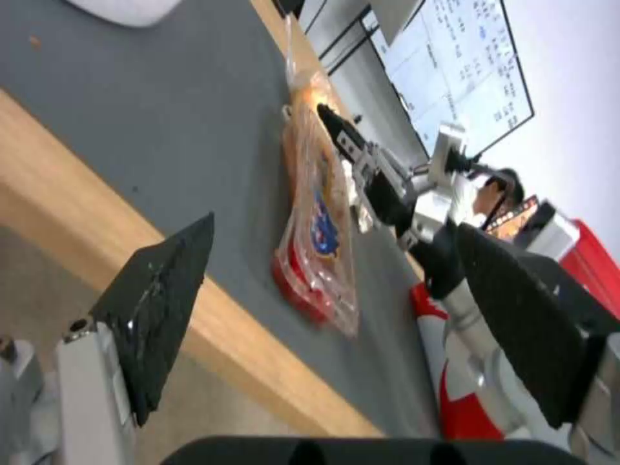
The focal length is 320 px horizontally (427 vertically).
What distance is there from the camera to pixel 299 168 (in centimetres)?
30.9

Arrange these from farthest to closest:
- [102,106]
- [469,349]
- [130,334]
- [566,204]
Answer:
[566,204], [469,349], [102,106], [130,334]

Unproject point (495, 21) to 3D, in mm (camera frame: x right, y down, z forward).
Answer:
(1560, -1328, 2582)

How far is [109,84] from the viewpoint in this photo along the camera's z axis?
197 millimetres

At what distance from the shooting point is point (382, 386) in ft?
1.250

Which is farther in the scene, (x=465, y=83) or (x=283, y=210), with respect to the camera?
(x=465, y=83)

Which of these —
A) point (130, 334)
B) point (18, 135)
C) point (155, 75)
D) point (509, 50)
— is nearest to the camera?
point (130, 334)

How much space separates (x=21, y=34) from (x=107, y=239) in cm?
9.0

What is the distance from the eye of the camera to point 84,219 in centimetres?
15.8

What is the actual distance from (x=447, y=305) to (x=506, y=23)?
3.059m

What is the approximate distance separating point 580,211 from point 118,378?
14.782 feet

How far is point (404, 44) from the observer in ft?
8.864

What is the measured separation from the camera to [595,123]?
116.26 inches

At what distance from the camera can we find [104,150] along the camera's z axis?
0.588 feet

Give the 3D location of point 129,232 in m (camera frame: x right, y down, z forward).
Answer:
(-0.100, -0.001, 0.176)

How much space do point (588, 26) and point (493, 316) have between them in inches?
141.52

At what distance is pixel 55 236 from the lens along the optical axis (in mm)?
154

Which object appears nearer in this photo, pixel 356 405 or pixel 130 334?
pixel 130 334

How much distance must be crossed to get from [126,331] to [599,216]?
15.422ft

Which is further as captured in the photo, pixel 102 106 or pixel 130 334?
pixel 102 106

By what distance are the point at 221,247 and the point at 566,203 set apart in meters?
4.283

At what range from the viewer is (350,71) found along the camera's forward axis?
2.933 meters

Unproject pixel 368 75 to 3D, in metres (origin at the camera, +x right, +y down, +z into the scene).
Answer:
(0.568, -1.122, 2.951)
